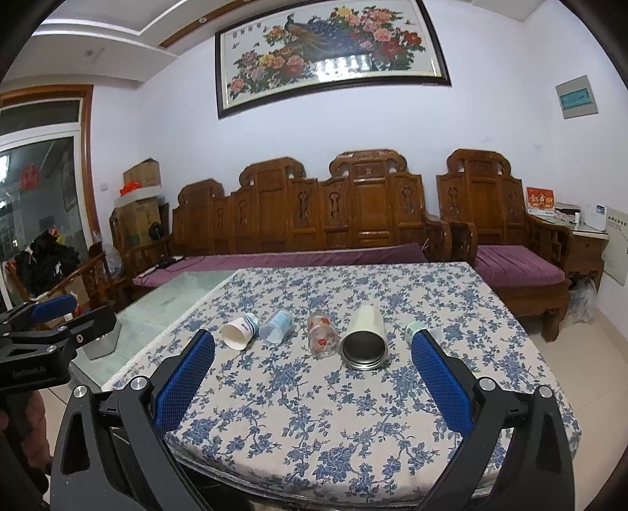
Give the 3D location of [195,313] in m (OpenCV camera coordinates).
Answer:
(-0.386, 0.159, 0.720)

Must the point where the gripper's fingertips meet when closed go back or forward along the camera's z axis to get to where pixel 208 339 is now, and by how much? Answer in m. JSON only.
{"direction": "back", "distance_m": 0.025}

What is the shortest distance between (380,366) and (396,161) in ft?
4.600

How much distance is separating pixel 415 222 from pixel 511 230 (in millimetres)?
731

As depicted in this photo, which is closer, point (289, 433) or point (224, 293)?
point (289, 433)

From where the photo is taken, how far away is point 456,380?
0.070 m

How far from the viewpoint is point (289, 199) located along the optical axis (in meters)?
1.674

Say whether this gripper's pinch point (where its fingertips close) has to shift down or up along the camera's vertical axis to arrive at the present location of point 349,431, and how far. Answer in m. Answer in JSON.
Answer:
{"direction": "down", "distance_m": 0.215}

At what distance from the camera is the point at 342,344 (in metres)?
0.427

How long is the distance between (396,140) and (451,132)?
1.357ft

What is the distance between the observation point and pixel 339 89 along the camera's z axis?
4.537 ft

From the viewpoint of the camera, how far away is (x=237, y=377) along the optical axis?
1.446 ft

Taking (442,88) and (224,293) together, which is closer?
(224,293)

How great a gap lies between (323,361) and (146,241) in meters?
2.021

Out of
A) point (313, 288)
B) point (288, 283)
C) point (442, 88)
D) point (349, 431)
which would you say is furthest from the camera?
point (442, 88)

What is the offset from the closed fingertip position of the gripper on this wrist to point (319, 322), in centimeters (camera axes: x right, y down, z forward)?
(1.4, 8.5, 37.5)

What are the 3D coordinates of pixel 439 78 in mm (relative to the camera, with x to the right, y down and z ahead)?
(895, -1317, 1144)

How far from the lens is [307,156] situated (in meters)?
1.605

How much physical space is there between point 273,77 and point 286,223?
46.81 inches

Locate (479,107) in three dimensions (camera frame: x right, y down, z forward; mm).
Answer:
(1188, -1128, 1136)

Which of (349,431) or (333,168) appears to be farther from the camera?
(333,168)

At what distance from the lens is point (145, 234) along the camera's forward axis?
1.767 m

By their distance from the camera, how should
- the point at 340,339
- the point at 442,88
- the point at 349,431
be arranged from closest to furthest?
the point at 349,431 → the point at 340,339 → the point at 442,88

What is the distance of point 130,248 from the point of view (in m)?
1.692

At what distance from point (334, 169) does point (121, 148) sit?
7.678 feet

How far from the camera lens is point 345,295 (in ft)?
2.416

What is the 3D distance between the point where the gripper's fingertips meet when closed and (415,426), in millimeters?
302
